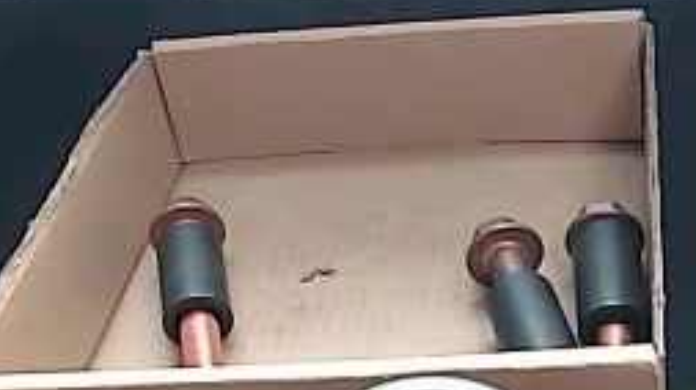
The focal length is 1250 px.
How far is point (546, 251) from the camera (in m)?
0.355
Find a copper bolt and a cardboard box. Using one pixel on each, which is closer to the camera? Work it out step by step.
Copper bolt: at (504, 243), depth ~ 32.7 cm
Cardboard box: at (350, 152), depth ~ 39.3 cm
Compare the depths: 32.7 < 39.3
Answer: copper bolt
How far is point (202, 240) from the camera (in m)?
0.346
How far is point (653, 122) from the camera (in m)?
0.341
